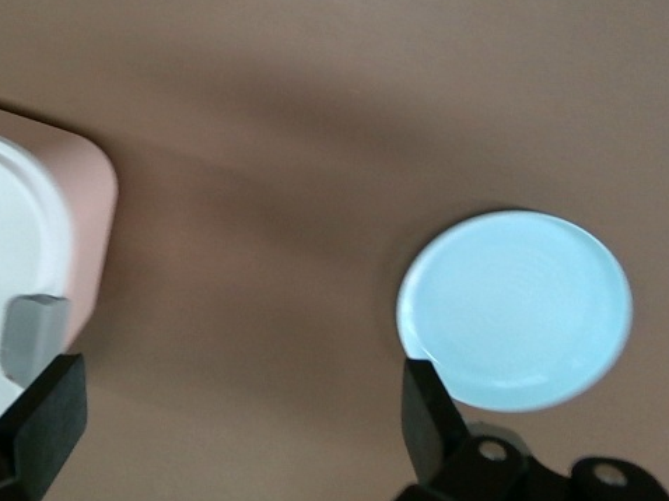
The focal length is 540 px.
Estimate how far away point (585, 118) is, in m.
0.419
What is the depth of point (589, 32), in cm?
40.3
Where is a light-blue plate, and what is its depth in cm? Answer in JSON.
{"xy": [515, 301], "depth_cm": 46.2}
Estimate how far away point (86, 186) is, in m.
0.388
